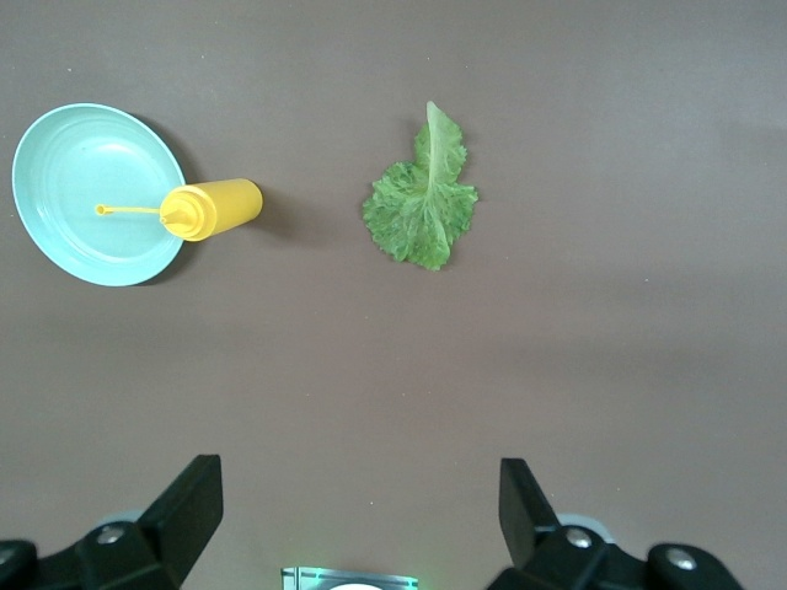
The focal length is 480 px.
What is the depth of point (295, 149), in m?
0.52
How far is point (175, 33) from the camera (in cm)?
49.4
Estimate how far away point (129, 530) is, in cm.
10.8
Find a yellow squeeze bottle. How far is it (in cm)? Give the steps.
Pixel: (215, 209)
Opposite edges: (176, 188), (187, 240)
Apparent size = sqrt((187 - 176)**2 + (240 - 188)**2) = 53 px
Real size ~ 4.4 cm
Depth = focal length * real size / apparent size = 480 * 4.4 / 53 = 39.8 cm
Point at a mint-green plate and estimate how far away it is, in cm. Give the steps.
Pixel: (86, 189)
Opposite edges: (94, 282), (101, 104)
Apparent size = sqrt((101 - 94)**2 + (282 - 104)**2) = 178 px
Real size ~ 19.8 cm
Depth = focal length * real size / apparent size = 480 * 19.8 / 178 = 53.4 cm
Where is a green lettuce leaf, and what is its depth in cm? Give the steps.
Pixel: (424, 203)
Opposite edges: (388, 253), (463, 144)
Apparent size = sqrt((463 - 388)**2 + (253 - 144)**2) = 132 px
Real size ~ 14.4 cm
Depth = focal length * real size / apparent size = 480 * 14.4 / 132 = 52.4 cm
